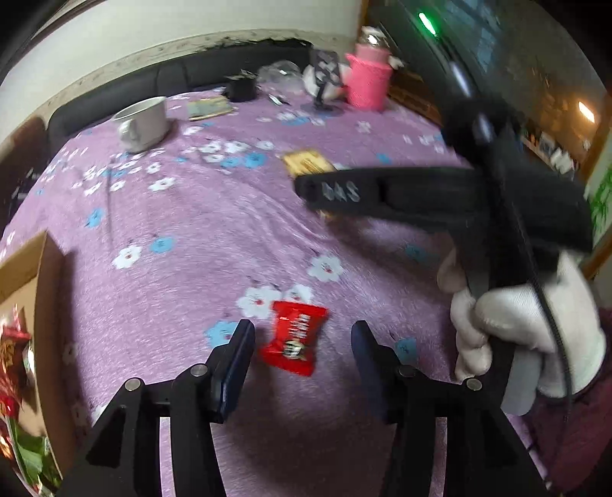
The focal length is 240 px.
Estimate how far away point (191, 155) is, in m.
0.23
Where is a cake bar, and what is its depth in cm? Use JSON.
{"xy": [308, 163], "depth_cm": 18.6}
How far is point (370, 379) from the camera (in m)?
0.08
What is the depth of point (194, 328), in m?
0.13
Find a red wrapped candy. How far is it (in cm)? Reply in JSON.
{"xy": [293, 337], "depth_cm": 12.7}
